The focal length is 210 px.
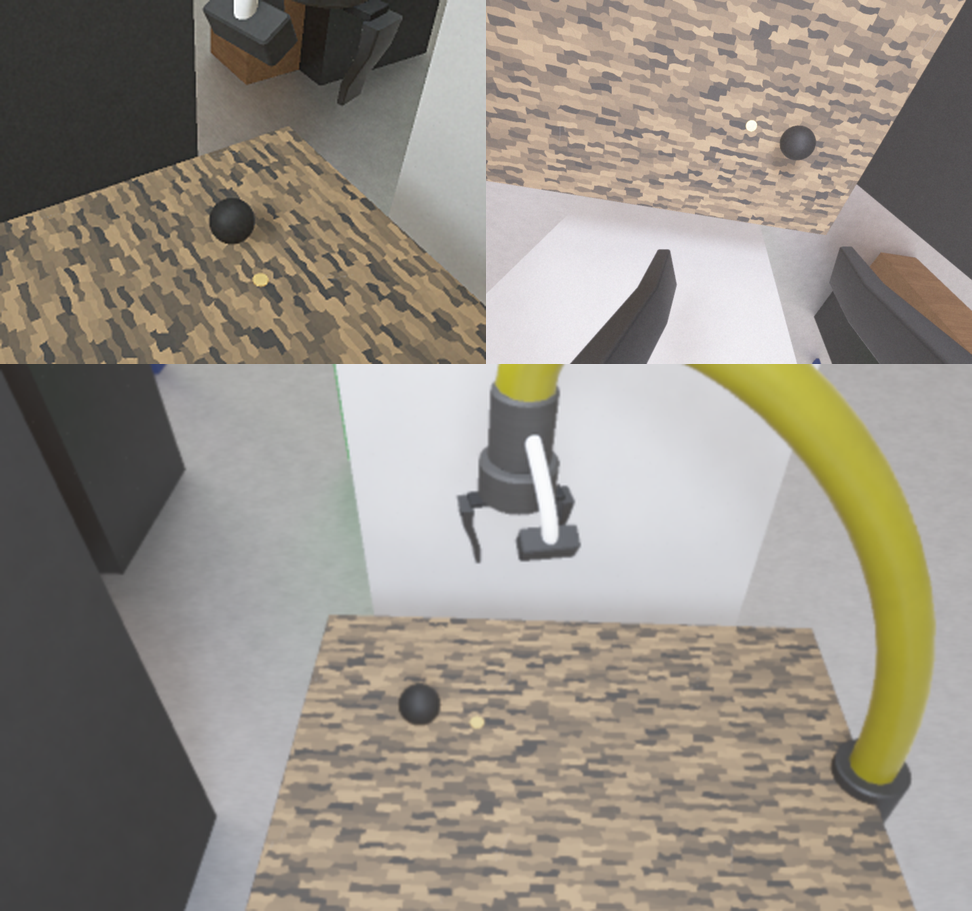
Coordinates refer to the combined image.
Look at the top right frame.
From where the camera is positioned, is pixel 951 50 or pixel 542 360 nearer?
pixel 542 360

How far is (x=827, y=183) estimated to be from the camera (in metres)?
0.42

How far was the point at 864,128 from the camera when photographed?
1.199 feet

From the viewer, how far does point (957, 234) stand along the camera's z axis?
1.721 feet

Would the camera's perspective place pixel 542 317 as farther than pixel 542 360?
Yes

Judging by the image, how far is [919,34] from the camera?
0.994 feet

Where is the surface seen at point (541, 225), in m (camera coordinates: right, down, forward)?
(-1.073, 0.248, 1.197)

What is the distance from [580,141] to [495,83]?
0.425 feet

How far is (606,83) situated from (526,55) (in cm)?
10.6

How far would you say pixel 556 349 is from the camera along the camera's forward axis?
43.7 centimetres

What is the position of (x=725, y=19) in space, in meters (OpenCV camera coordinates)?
(-0.005, -0.221, 0.284)

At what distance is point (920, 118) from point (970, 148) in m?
0.19

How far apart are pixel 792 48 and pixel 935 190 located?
0.61m

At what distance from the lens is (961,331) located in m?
1.02

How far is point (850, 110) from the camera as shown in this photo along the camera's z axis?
1.148 feet

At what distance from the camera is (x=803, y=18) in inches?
11.32

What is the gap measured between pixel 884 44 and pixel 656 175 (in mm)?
419

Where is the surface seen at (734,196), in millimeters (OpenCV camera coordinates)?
(11, 29, 420)

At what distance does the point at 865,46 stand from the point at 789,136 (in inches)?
6.63

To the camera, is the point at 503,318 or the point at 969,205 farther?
the point at 969,205

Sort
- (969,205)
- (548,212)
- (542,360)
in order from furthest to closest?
(548,212)
(969,205)
(542,360)

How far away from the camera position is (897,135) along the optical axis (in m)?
0.74

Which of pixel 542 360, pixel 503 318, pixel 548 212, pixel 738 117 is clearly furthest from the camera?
pixel 548 212
